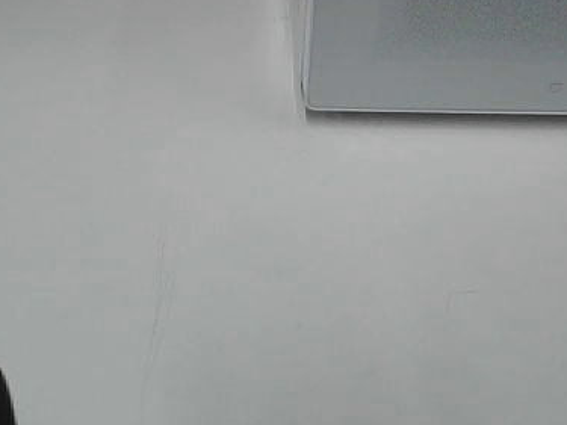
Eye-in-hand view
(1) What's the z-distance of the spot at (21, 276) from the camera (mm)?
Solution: About 435mm.
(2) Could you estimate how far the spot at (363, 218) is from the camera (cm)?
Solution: About 46.5cm.
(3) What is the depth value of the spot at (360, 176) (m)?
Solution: About 0.489m.
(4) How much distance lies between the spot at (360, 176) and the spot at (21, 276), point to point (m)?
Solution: About 0.215m.
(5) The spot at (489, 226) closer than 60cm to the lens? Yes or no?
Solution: Yes.
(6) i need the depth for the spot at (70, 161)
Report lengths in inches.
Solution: About 19.7in.
